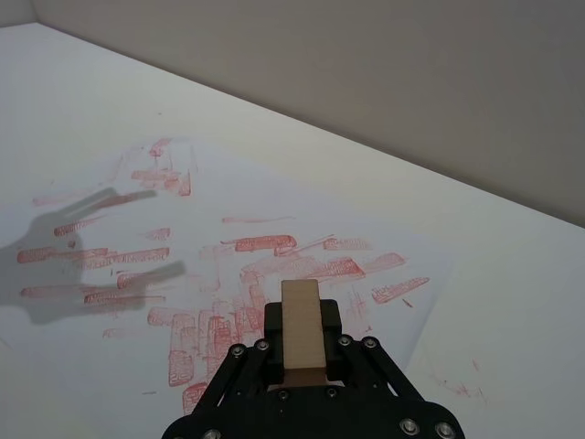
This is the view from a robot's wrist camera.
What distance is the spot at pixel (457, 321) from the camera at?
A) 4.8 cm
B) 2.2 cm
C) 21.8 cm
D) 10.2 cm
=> C)
